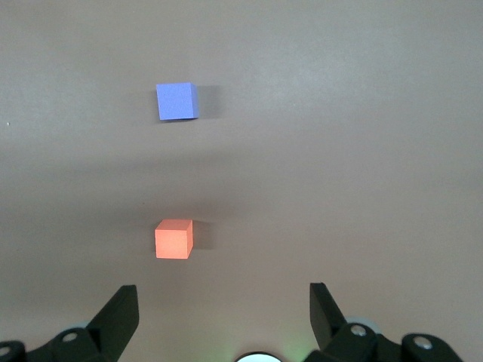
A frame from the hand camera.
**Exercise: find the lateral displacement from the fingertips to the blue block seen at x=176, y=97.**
The left/right gap between the gripper fingers and the blue block seen at x=176, y=97 measures 3.9 inches left.

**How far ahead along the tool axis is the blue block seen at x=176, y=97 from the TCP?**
The forward offset of the blue block seen at x=176, y=97 from the gripper's fingertips along the tool axis is 14.2 inches.

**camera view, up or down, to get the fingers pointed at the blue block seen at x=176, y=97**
In the wrist camera frame, the gripper points at the blue block seen at x=176, y=97 by going up.

